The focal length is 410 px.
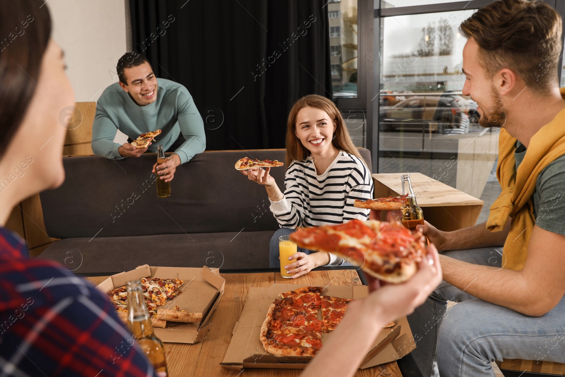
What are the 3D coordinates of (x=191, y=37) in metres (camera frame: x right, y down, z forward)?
(-0.97, -1.60, 4.40)

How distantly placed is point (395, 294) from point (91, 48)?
4.04m

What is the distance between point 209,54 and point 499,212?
357 centimetres

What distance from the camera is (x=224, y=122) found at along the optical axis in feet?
14.7

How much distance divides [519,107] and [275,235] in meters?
1.35

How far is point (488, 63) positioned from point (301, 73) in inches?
114

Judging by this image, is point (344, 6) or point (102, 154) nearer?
point (102, 154)

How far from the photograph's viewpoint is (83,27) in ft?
12.4

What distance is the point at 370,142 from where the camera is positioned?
451 centimetres

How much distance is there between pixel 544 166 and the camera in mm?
1353

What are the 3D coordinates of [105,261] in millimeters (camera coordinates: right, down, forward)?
(-1133, 467, 2641)

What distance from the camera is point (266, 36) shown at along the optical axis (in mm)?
4234

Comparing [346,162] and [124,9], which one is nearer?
[346,162]

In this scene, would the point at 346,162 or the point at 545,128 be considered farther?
the point at 346,162

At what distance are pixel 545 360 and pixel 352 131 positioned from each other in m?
3.46

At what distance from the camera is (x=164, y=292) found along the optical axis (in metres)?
1.49

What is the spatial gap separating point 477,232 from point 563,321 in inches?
23.8

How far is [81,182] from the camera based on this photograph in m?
3.00

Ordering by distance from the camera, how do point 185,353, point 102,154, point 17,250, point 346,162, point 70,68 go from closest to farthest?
point 17,250, point 185,353, point 346,162, point 102,154, point 70,68

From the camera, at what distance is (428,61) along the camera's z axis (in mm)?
4270

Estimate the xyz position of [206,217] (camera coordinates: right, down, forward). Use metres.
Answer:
(-0.56, 0.21, 3.04)

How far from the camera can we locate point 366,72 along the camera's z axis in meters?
4.33

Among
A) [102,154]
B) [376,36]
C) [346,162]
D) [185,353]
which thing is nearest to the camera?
[185,353]
